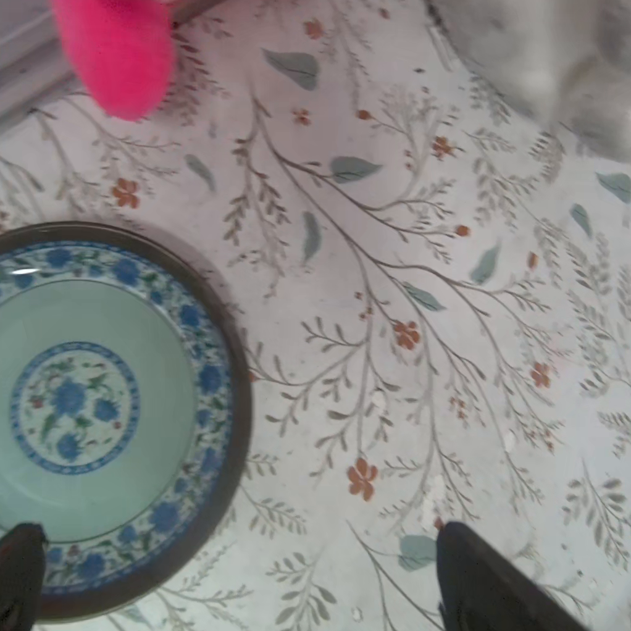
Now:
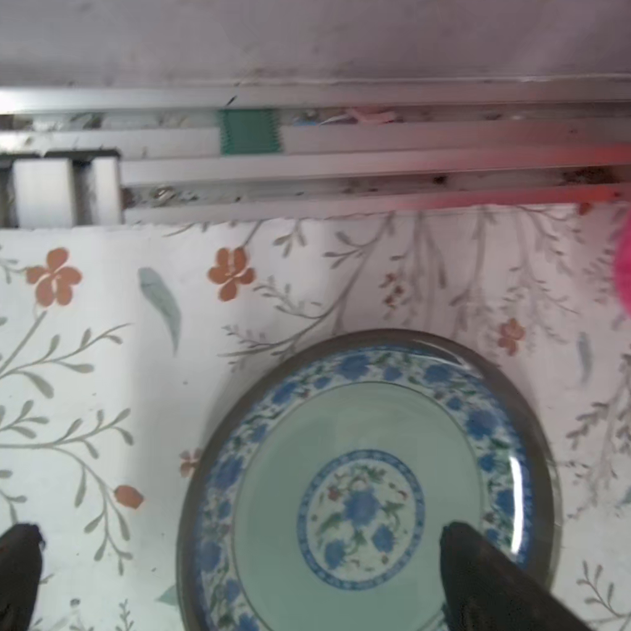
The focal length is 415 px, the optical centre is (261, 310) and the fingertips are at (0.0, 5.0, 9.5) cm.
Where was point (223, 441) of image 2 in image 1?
out of view
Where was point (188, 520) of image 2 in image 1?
out of view
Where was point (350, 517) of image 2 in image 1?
[63, 411]
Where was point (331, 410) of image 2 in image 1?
out of view
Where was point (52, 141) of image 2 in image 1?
out of view
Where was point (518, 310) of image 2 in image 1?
[120, 170]
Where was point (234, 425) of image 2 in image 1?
out of view
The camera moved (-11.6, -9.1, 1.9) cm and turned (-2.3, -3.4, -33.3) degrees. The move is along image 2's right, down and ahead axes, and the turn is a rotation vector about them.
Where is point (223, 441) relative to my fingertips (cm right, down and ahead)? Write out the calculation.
Match in image 1: out of view, so can't triangulate
Depth ~ 14.5 cm
Right of the camera ~ -1.3 cm
Down from the camera ~ 4.3 cm
From the fingertips = (right, down, depth) - fingertips = (-1.3, 4.3, 14.5) - (0.0, 5.0, 9.5) = (-1.3, -0.7, 5.0) cm
Between the fingers? no
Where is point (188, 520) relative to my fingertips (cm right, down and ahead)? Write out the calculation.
Match in image 1: out of view, so can't triangulate
Depth ~ 14.4 cm
Right of the camera ~ -2.5 cm
Down from the camera ~ 6.9 cm
From the fingertips = (right, down, depth) - fingertips = (-2.5, 6.9, 14.4) - (0.0, 5.0, 9.5) = (-2.5, 1.9, 4.9) cm
Between the fingers? no
